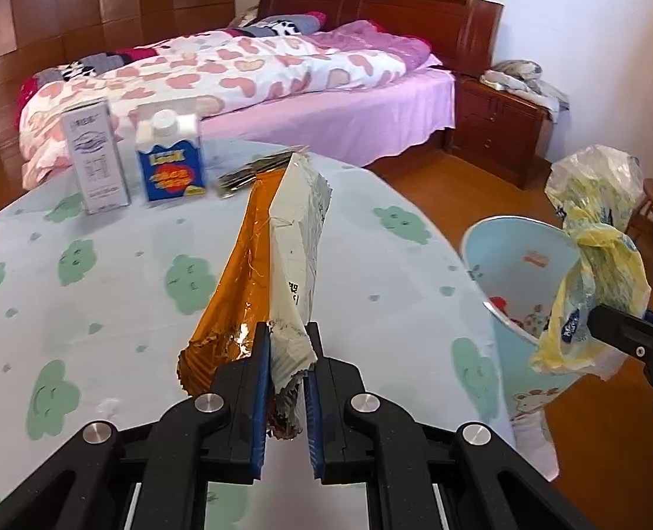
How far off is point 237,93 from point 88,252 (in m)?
0.88

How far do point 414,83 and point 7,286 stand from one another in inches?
66.74

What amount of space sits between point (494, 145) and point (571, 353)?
1.91 metres

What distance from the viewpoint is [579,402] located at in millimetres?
829

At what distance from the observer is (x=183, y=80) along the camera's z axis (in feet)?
3.17

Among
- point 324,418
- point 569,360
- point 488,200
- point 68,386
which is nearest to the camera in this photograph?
point 324,418

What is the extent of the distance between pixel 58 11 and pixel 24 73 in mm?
611

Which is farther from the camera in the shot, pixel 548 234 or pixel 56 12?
pixel 56 12

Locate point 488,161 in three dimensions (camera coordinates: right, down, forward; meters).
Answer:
(0.916, -0.555, 1.824)

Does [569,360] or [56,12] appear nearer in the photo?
[569,360]

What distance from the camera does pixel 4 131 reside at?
80.59 inches

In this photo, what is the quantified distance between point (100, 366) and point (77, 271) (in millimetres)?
122

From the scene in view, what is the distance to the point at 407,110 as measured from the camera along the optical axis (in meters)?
1.52

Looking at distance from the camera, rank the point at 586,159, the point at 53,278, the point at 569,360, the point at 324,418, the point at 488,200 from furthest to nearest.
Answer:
the point at 488,200 > the point at 53,278 > the point at 586,159 > the point at 569,360 > the point at 324,418

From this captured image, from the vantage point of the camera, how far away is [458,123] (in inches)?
72.46

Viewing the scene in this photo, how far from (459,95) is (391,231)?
179.2 centimetres

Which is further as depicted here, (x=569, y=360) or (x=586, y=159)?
(x=586, y=159)

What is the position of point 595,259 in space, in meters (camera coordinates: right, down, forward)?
(0.141, 0.000, 0.151)

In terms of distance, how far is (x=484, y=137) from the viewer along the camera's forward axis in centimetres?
176.9

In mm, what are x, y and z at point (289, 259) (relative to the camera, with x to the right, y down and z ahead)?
(-12, -2, 120)

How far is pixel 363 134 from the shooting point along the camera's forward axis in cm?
138.4

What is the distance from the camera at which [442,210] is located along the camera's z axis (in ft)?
5.00

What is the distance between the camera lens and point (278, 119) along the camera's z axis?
107.5cm
